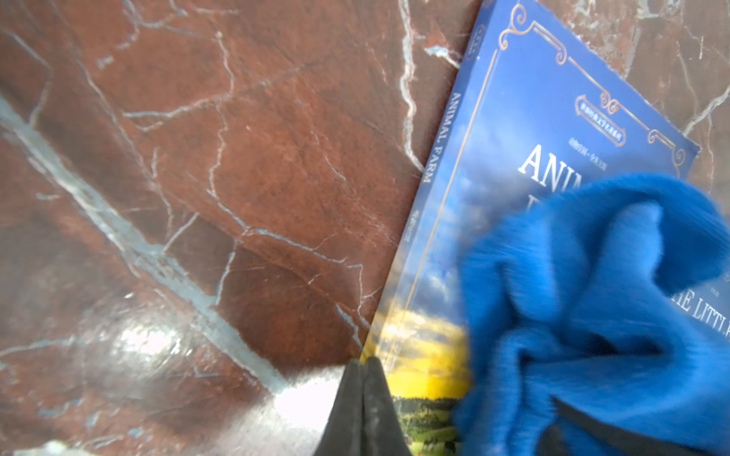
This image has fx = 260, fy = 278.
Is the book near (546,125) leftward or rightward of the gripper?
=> Right, judging by the image.
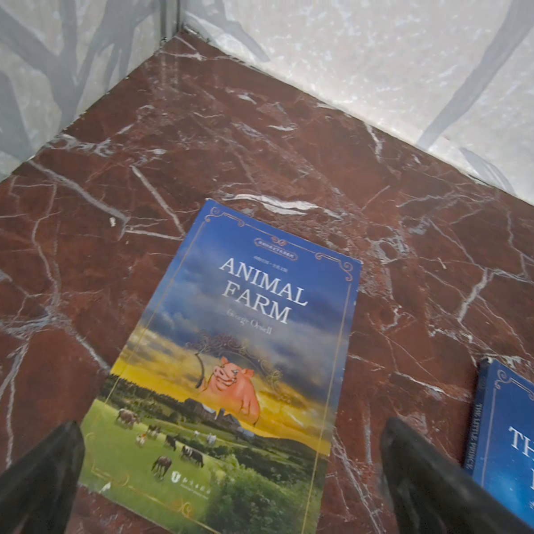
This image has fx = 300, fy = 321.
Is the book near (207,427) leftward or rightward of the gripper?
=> Left, judging by the image.
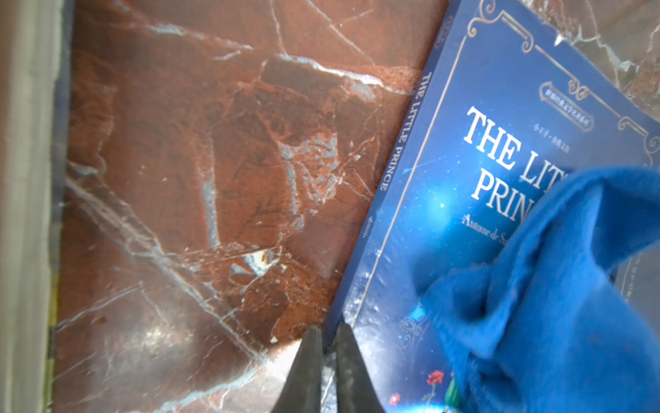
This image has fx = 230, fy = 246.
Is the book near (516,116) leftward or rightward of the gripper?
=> Right, judging by the image.
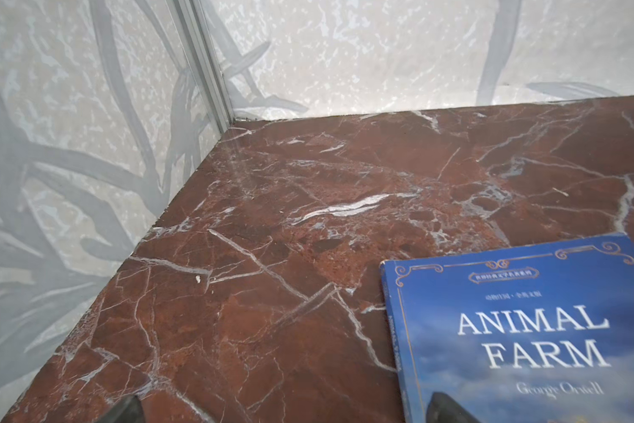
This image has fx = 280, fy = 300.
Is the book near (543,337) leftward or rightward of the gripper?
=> Right, judging by the image.
